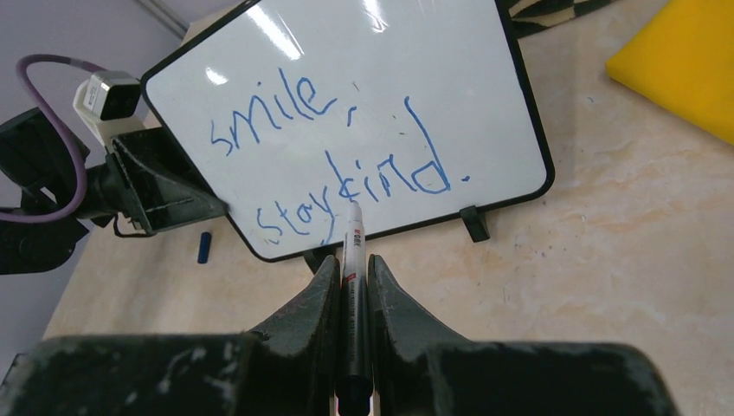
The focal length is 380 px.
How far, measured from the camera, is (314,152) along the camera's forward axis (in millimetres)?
313

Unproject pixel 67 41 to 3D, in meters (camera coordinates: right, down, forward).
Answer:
(-0.563, -0.316, 0.693)

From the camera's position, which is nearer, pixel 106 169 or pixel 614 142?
pixel 614 142

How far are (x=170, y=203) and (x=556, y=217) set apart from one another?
356 millimetres

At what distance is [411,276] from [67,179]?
367mm

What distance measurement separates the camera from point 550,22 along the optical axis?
0.355 meters

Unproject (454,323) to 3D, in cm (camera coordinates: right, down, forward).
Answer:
(7.1, 9.2, 30.3)

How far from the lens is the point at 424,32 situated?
240mm

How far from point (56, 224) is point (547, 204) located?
0.465 meters

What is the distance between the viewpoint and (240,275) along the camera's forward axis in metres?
0.447

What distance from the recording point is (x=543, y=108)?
335mm

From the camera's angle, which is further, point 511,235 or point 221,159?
point 221,159

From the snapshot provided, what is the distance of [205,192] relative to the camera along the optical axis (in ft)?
1.216

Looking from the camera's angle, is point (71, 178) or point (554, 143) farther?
point (71, 178)

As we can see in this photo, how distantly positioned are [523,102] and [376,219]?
150mm

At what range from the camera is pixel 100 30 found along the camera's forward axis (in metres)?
0.739

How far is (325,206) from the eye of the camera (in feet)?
1.112

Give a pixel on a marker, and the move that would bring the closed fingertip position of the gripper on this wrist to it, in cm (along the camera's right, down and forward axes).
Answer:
[353,238], offset (-0.2, -0.8, 1.9)
